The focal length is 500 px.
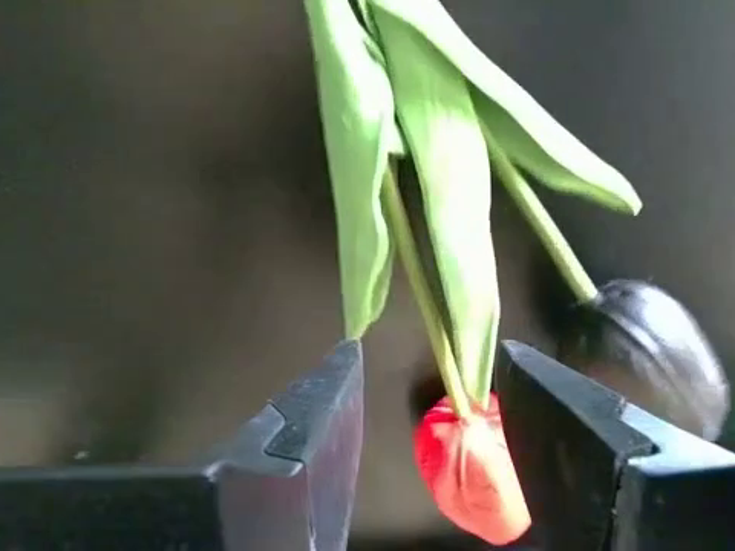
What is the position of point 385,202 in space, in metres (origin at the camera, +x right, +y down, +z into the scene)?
(0.004, -0.017, 0.116)

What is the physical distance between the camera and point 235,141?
4.93 inches

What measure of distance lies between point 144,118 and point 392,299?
7.8cm

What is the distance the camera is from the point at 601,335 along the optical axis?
121 millimetres

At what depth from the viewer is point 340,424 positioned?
0.243 ft

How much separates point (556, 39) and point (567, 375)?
8.0 centimetres

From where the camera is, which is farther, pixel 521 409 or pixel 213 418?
pixel 213 418

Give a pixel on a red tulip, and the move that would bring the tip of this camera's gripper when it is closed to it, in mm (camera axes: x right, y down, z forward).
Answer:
[469, 458], offset (10, 28, 18)

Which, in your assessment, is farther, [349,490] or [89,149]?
[89,149]

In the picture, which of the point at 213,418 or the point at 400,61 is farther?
the point at 213,418

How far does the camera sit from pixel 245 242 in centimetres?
13.5

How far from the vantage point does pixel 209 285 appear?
0.14m

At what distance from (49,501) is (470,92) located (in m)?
0.10

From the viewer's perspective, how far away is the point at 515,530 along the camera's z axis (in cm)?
13.3

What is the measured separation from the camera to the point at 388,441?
16.0 centimetres

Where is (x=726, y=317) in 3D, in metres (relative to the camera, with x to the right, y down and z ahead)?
(0.107, 0.013, 0.141)

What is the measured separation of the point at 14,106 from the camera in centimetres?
12.3

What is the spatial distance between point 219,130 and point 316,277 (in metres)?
0.04
